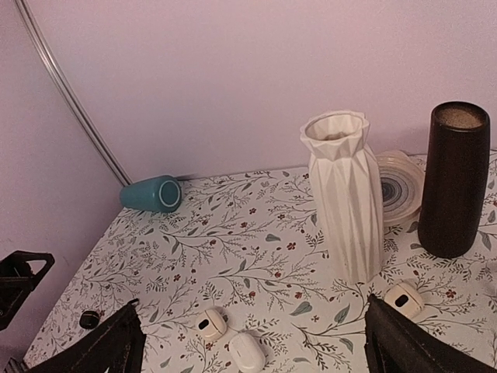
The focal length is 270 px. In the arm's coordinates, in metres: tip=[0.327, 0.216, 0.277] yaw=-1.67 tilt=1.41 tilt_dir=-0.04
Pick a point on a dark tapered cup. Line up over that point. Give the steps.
Dark tapered cup: at (460, 131)
Spot straight below the gripper: below the picture
Gap right in the picture ≈ 0.205 m
Gap up in the picture ≈ 0.150 m
Picture right, in the arm's axes = (cos(yaw), sin(yaw)) = (cos(-1.67), sin(-1.67)) = (-0.099, -0.995)
Picture up, in the arm's axes = (-sin(yaw), cos(yaw)) = (0.995, -0.099)
Move = gap right × picture right + gap up × picture up = 0.205 × (-0.099, -0.995) + 0.150 × (0.995, -0.099) = (0.129, -0.219) m
New position = tip + move = (0.327, 0.216) + (0.129, -0.219) = (0.456, -0.003) m
Length of the move = √(0.129² + (-0.219)²) = 0.254 m
Lined up to begin with (within 0.02 m)? 0.254 ≥ 0.02, so no
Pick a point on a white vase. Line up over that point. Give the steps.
White vase: at (344, 172)
Spot straight below the gripper: below the picture
Gap right in the picture ≈ 0.071 m
Gap up in the picture ≈ 0.154 m
Picture right, in the arm's axes = (cos(yaw), sin(yaw)) = (cos(-1.67), sin(-1.67)) = (-0.099, -0.995)
Picture up, in the arm's axes = (-sin(yaw), cos(yaw)) = (0.995, -0.099)
Move = gap right × picture right + gap up × picture up = 0.071 × (-0.099, -0.995) + 0.154 × (0.995, -0.099) = (0.146, -0.086) m
New position = tip + move = (0.327, 0.216) + (0.146, -0.086) = (0.473, 0.130) m
Length of the move = √(0.146² + (-0.086)²) = 0.169 m
Lined up to begin with (within 0.02 m)? 0.169 ≥ 0.02, so no
